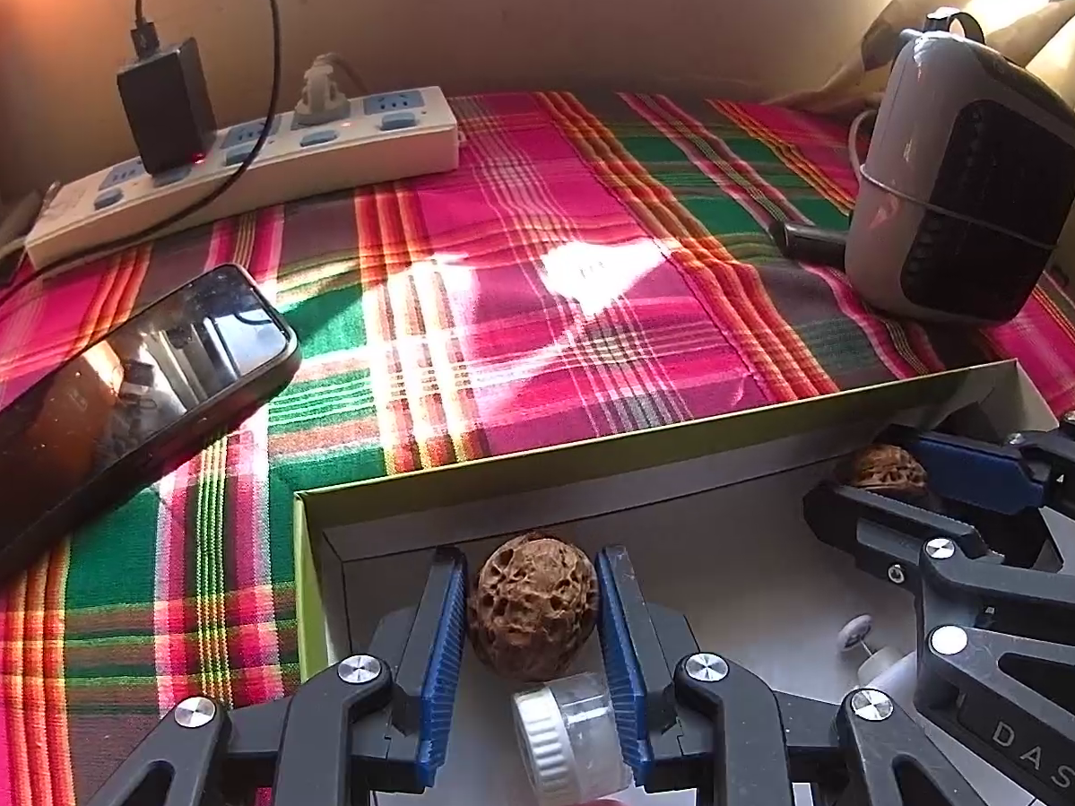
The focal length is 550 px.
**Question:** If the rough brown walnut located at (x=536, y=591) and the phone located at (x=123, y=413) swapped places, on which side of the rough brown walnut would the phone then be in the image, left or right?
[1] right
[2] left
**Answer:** 1

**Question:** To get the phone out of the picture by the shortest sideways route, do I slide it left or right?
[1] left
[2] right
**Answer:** 1

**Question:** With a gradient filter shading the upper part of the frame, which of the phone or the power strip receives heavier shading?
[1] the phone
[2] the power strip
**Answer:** 2

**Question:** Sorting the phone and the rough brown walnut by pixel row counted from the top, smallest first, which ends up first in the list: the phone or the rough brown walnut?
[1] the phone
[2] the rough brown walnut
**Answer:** 1

